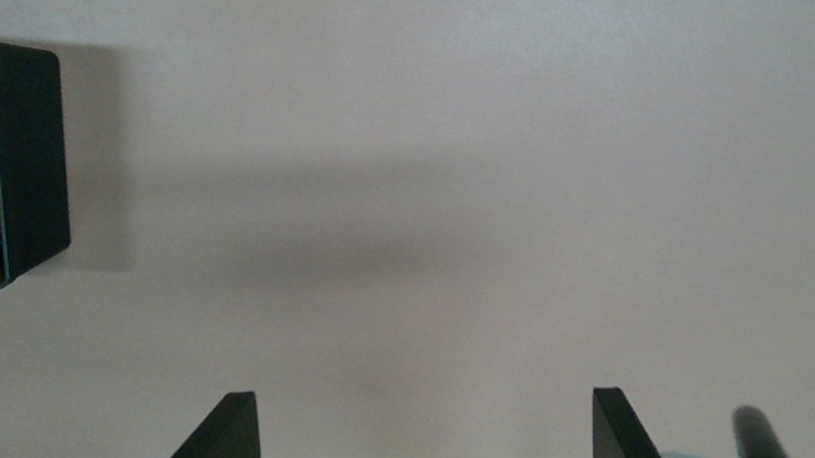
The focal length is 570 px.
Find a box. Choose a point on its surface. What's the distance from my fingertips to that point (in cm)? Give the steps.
Where the fingertips would meet: at (425, 398), depth ≈ 16.4 cm
Box: at (28, 160), depth ≈ 55.5 cm
Forward = object depth - fingertip depth = 55.5 - 16.4 = 39.1 cm
Right of the fingertips ≈ -41.8 cm
Down from the fingertips ≈ -9.0 cm
Total distance = sqrt(forward^2 + right^2 + down^2) = sqrt(39.1^2 + (-41.8)^2 + (-9.0)^2) = 57.9 cm
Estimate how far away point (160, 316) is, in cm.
67.0
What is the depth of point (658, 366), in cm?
66.6
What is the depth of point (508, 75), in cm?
60.4
